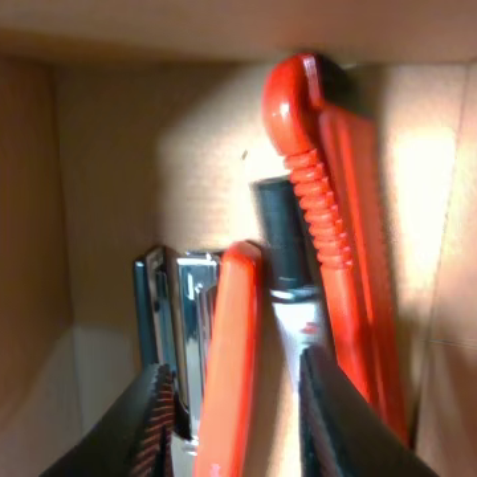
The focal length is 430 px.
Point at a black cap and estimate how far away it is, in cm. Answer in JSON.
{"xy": [280, 216], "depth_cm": 12.3}
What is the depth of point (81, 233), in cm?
16.0
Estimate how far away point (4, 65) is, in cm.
12.5
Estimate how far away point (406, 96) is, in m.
0.13
